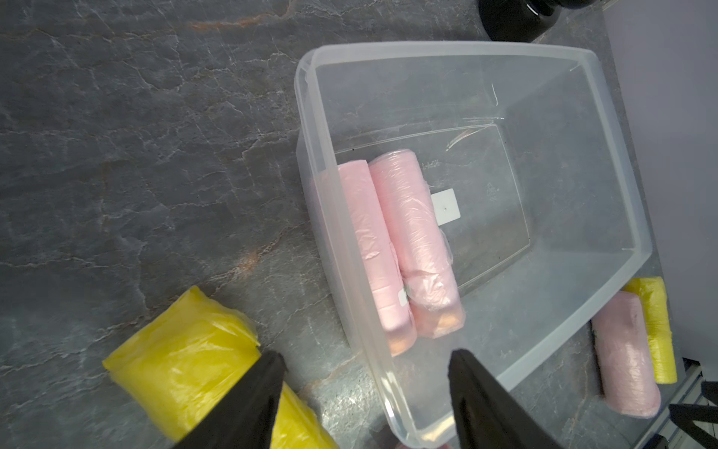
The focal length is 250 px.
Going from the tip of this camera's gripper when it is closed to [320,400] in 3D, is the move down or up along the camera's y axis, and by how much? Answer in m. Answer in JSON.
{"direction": "down", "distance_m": 0.077}

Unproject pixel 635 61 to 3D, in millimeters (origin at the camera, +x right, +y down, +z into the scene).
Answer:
(506, -277, 463)

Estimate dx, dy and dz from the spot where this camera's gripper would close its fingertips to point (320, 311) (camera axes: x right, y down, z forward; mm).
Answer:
(-32, 16, 104)

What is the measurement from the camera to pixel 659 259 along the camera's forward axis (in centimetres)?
46.3

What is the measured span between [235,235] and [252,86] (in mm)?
110

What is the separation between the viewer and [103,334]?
14.7cm

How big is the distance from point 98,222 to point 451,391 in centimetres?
21.0

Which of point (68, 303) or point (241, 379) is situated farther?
point (68, 303)

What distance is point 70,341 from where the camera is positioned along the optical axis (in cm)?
14.1

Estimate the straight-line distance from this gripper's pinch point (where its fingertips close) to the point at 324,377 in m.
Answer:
0.12

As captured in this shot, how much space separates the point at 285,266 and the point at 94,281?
10.8 cm

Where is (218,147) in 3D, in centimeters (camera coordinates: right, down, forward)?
(-10.4, -5.0, 18.3)

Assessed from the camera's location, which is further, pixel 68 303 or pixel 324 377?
pixel 324 377

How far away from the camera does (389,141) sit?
24.3 centimetres

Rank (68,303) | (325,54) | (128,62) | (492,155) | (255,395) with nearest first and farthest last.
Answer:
(255,395), (325,54), (68,303), (128,62), (492,155)

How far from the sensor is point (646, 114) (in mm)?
461

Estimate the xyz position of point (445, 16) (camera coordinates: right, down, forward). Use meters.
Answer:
(0.100, -0.228, 0.299)

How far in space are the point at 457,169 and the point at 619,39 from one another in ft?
1.68

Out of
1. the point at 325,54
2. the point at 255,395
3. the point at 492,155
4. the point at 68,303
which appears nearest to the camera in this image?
the point at 255,395

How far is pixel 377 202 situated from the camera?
0.18m

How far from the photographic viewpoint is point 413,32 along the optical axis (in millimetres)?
276

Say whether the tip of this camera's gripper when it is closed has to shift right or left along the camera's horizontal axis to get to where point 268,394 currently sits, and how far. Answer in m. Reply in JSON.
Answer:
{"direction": "left", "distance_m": 0.031}

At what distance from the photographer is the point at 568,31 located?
1.386 feet

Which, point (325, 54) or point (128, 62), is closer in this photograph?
point (325, 54)

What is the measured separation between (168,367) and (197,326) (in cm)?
1.9

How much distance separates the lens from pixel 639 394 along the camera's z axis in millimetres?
304

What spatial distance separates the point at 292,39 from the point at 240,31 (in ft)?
0.14
